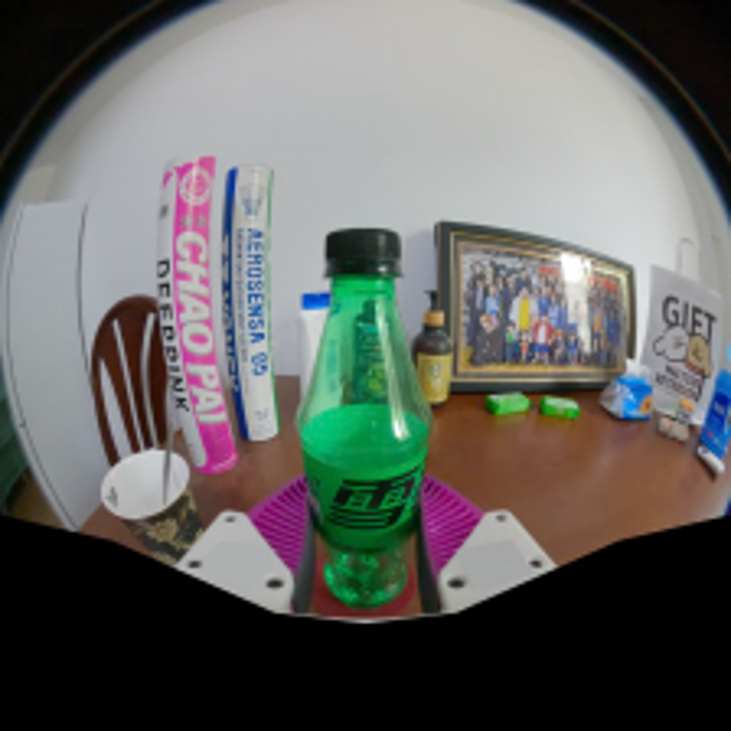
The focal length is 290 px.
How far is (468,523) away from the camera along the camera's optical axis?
0.094m

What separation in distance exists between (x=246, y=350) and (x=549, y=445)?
0.472 meters

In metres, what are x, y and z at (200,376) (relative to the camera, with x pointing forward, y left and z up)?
(0.283, 0.186, -0.014)

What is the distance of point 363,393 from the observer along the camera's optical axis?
99 millimetres

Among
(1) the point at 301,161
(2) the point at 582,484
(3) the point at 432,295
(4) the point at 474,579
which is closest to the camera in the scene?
(4) the point at 474,579

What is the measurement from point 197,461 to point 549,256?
771 millimetres

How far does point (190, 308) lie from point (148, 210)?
2.198ft

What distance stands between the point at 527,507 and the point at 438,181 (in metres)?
0.638

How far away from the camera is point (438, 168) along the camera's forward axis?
0.520m

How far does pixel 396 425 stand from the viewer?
0.099 metres

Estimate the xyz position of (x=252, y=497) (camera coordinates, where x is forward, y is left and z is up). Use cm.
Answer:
(28.5, 13.0, -15.3)

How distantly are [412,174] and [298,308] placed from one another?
40.6 centimetres

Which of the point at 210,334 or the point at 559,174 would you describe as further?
the point at 559,174

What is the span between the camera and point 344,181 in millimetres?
540

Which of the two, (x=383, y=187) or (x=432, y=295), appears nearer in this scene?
(x=432, y=295)

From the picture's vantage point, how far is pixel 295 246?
0.589 meters

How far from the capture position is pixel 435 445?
15.70 inches

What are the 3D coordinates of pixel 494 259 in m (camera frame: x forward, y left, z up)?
(0.535, -0.273, 0.224)

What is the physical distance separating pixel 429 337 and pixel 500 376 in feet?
0.682

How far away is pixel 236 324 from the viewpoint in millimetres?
345

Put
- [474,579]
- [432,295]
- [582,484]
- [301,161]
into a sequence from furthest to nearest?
[301,161] > [432,295] > [582,484] > [474,579]

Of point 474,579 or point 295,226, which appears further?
point 295,226

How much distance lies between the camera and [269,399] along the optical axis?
0.395m
